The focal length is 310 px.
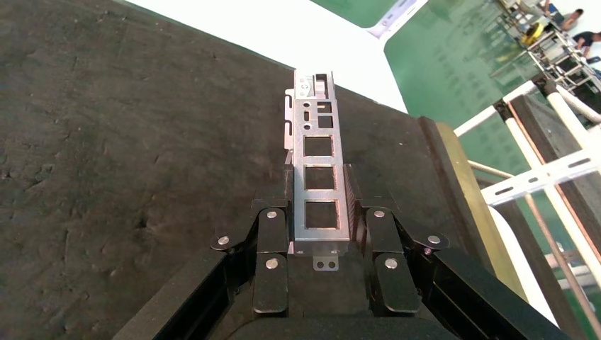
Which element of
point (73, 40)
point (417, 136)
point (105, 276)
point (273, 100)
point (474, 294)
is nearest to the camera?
point (474, 294)

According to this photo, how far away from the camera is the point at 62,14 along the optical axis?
0.610ft

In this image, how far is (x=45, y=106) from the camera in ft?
0.51

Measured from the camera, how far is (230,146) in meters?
0.21

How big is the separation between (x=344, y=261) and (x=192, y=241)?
10.5 centimetres

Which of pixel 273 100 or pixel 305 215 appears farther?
pixel 273 100

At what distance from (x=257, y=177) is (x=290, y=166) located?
49 mm

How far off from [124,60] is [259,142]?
0.328 feet

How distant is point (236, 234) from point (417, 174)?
25.2 centimetres

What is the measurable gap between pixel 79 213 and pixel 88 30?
12.2 cm

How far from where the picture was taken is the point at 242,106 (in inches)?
9.04

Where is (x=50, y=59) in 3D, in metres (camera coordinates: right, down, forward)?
(-0.139, -0.064, 0.169)

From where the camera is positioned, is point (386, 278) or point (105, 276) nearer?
point (386, 278)

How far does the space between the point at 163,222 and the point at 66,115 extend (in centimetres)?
7.5

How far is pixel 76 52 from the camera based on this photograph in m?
0.18

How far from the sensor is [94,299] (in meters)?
0.13

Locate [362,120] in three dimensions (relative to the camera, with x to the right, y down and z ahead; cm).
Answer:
(6.1, -5.3, 31.0)

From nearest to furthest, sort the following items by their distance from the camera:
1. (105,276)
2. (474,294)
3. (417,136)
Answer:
(474,294) → (105,276) → (417,136)

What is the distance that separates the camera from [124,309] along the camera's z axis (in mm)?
135

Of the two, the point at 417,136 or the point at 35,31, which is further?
the point at 417,136

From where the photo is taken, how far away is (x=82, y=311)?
0.417ft

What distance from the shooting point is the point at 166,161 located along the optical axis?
177 millimetres

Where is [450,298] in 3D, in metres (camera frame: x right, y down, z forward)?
(0.047, 0.039, 0.096)
